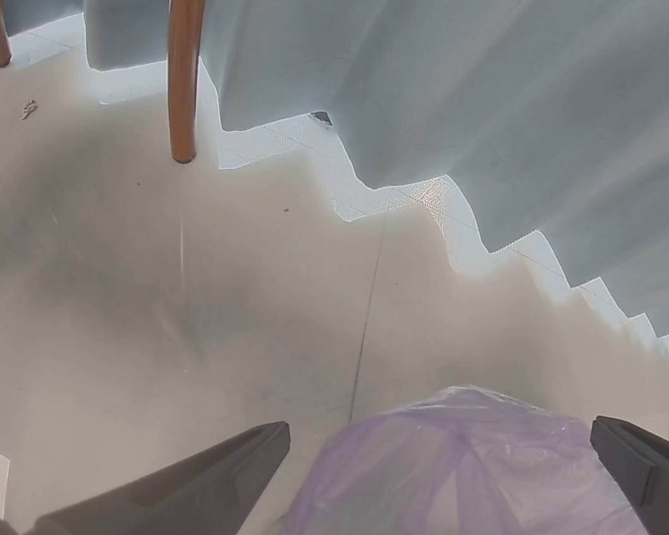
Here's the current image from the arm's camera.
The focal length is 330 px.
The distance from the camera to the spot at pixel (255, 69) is 329mm.
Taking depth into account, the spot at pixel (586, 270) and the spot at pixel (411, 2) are 499mm apart.
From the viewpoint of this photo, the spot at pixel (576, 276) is 475mm away.
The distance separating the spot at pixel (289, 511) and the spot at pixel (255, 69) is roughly 431mm.
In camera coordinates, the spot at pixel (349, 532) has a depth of 243mm.
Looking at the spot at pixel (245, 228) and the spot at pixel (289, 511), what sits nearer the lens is the spot at pixel (289, 511).
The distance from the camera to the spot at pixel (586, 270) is 454mm.
